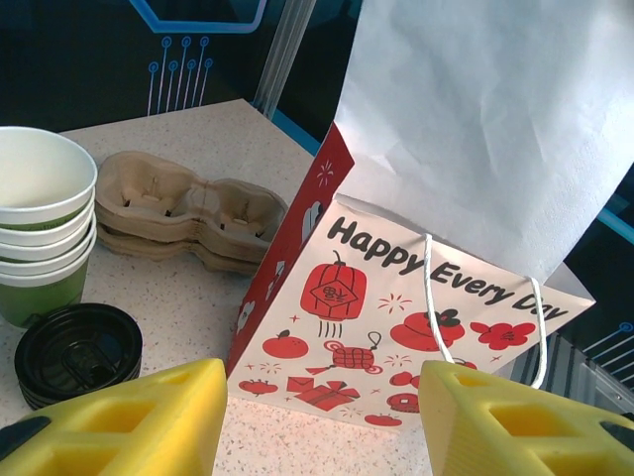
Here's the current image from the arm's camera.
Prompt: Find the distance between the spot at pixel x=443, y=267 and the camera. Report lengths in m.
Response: roughly 0.250 meters

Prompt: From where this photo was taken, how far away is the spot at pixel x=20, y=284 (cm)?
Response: roughly 28.6 centimeters

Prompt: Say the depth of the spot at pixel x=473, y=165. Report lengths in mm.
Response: roughly 248 millimeters

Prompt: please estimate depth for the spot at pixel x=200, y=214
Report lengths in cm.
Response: roughly 41.9 centimeters

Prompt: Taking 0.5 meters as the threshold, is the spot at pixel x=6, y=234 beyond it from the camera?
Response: no

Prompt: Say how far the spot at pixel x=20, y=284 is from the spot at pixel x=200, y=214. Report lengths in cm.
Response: roughly 17.5 centimeters

